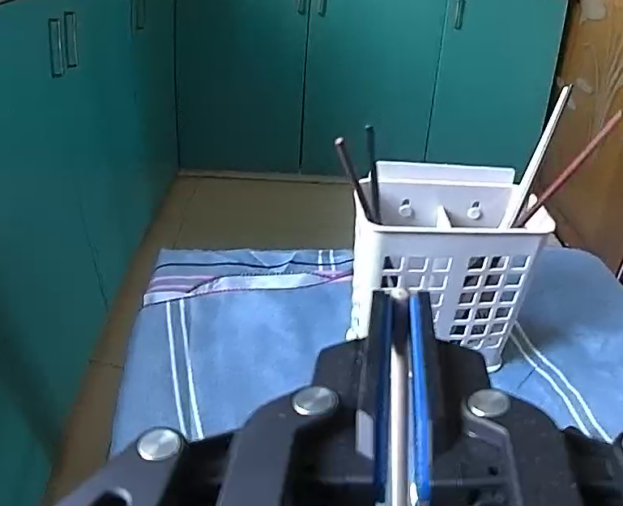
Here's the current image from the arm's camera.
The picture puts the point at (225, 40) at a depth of 1427 millimeters.
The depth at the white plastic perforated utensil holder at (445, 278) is 357 millimeters.
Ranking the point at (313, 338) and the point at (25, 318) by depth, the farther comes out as the point at (25, 318).
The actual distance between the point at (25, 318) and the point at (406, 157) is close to 1317 millimeters.
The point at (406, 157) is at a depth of 1662 millimeters.
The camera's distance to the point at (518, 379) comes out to 414 millimeters.
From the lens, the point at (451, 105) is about 1545 millimeters away.
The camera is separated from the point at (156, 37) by 1251 millimeters.
